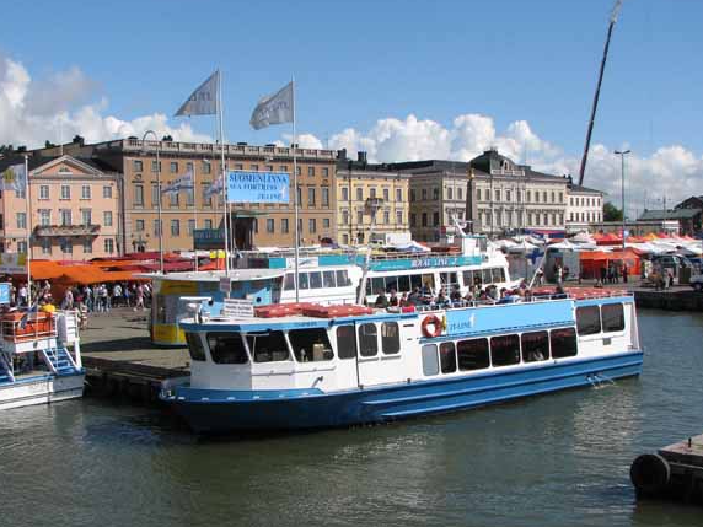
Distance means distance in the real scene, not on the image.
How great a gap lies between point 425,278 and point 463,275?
6.97ft

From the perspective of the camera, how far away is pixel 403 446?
23838 mm

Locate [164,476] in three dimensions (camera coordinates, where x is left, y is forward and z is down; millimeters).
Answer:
(4535, 21653, 5147)

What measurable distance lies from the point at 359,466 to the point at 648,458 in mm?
7080

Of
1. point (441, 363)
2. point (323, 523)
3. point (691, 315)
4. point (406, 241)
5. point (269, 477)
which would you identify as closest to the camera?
point (323, 523)

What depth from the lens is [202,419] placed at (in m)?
24.2

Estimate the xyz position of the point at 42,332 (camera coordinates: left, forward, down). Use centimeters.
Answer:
(1026, 2975, 229)

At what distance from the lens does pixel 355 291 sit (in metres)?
37.2

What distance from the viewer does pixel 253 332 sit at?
2354 centimetres

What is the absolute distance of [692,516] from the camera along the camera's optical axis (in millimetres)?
17373

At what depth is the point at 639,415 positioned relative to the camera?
27.0 meters

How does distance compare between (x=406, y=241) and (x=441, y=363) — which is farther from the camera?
(x=406, y=241)

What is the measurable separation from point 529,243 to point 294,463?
175 feet

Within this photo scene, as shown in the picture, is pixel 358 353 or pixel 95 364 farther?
pixel 95 364

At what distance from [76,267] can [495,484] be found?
3933cm

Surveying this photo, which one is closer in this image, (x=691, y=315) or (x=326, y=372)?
(x=326, y=372)

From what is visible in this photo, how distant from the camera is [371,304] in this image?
117ft

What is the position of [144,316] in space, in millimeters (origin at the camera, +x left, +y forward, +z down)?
(11390, 49352, 2910)

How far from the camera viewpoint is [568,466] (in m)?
21.7

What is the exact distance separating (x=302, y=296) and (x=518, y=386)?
1055 centimetres

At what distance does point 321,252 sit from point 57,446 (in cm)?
1884

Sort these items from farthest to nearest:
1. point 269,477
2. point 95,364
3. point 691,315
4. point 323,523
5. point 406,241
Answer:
point 691,315
point 406,241
point 95,364
point 269,477
point 323,523

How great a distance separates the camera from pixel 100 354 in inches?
1361
